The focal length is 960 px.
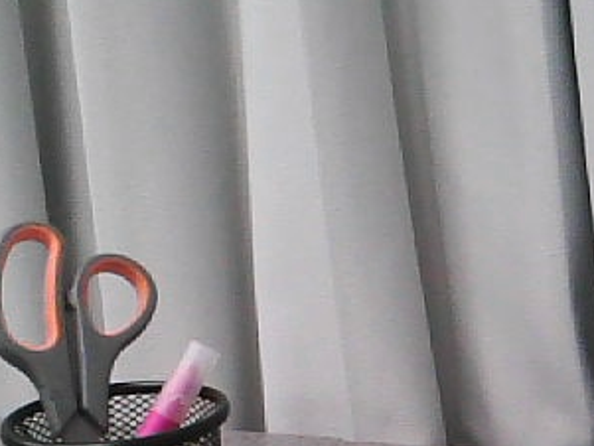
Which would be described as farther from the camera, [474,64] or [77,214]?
[77,214]

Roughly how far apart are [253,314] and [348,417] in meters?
0.107

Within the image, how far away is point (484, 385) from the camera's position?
2.153ft

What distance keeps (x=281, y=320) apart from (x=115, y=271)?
0.697 feet

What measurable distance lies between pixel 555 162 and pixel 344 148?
0.137 m

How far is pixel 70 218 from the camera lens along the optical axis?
2.467ft

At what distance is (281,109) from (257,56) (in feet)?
0.126

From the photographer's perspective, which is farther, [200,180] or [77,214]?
[77,214]

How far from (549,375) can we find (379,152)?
189mm

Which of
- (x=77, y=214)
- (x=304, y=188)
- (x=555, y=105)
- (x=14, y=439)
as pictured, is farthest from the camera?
(x=77, y=214)

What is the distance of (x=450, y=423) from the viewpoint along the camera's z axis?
65.9cm

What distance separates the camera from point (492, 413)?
656 millimetres

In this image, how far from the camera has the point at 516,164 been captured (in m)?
0.626

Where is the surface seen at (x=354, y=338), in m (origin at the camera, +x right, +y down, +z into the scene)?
(0.038, 0.077, 0.645)

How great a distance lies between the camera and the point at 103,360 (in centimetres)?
44.7

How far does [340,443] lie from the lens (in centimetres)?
64.0

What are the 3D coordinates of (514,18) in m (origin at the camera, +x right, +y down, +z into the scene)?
(0.138, -0.130, 0.614)

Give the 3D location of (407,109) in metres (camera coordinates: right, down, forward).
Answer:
(0.074, -0.076, 0.651)

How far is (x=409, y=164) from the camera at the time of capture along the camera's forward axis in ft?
2.134

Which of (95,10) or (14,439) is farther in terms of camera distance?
(95,10)

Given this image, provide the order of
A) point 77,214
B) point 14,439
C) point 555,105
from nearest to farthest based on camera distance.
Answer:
point 14,439, point 555,105, point 77,214

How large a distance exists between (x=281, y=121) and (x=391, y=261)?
0.118 metres

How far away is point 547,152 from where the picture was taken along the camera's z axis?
2.016 feet
